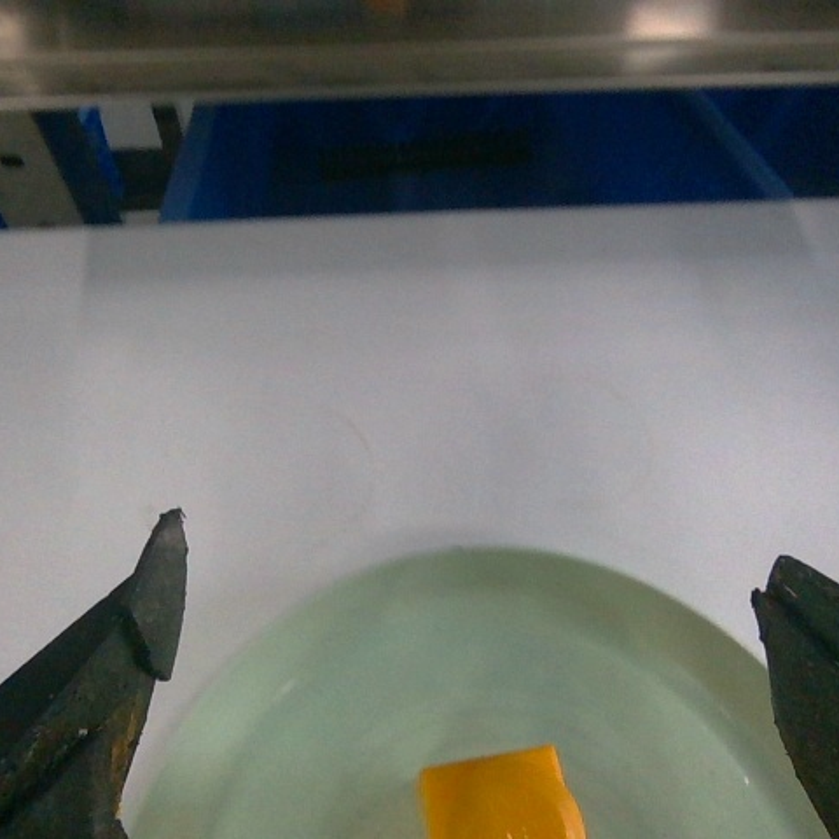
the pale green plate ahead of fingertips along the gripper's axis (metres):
0.064
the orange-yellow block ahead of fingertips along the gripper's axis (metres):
0.006
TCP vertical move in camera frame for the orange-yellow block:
down
